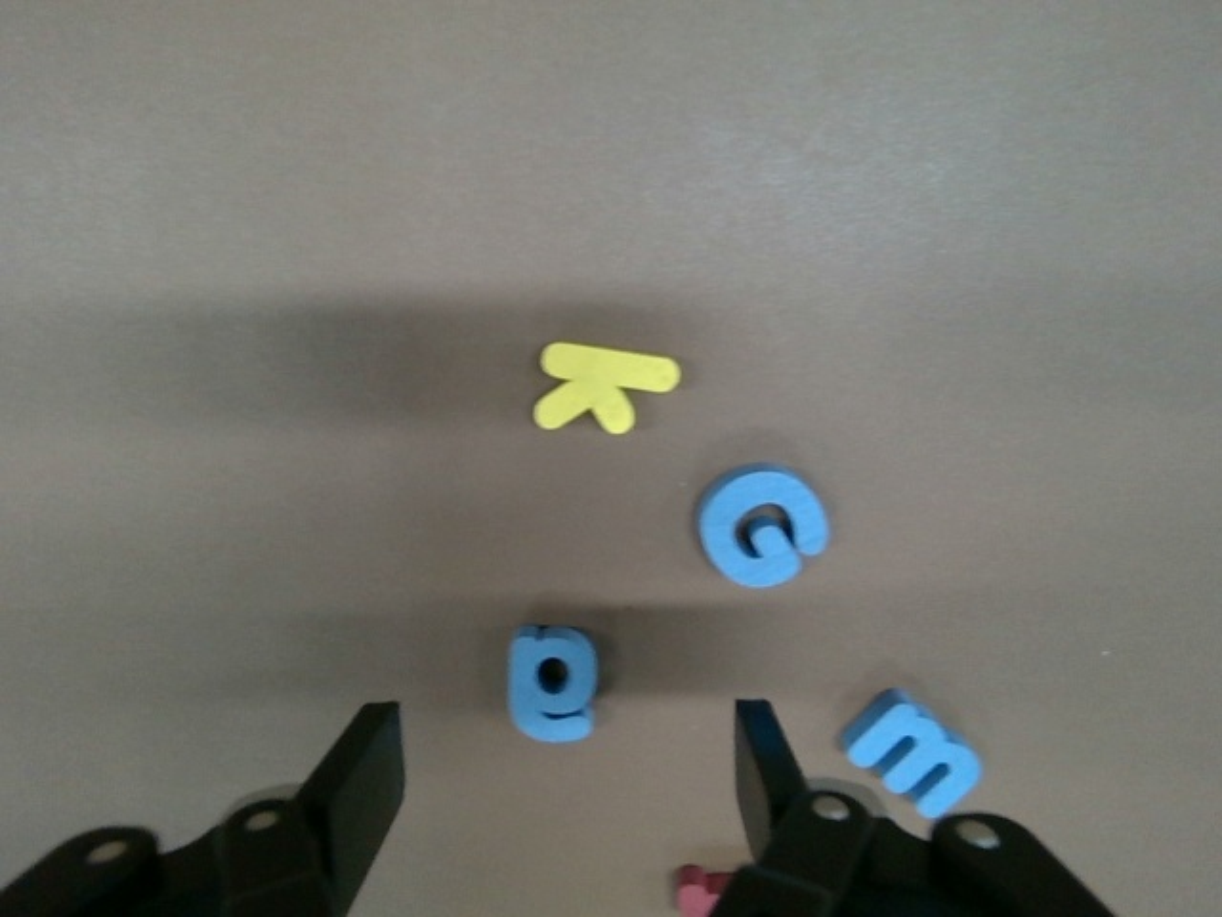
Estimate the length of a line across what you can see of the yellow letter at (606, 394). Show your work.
True size: about 2.0 cm
Opposite edges: (604, 430), (610, 348)
Size in the image = sqrt((610 - 604)^2 + (430 - 348)^2) = 82 px
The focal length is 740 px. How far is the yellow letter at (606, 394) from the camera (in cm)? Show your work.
Distance from the camera = focal length * true size / size in the image = 740 * 2.0 / 82 = 18.0 cm
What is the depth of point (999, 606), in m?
0.205
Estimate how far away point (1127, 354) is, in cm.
18.7
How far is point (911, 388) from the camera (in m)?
0.190
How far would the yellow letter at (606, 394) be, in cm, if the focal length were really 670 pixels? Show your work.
Distance from the camera = focal length * true size / size in the image = 670 * 2.0 / 82 = 16.3 cm
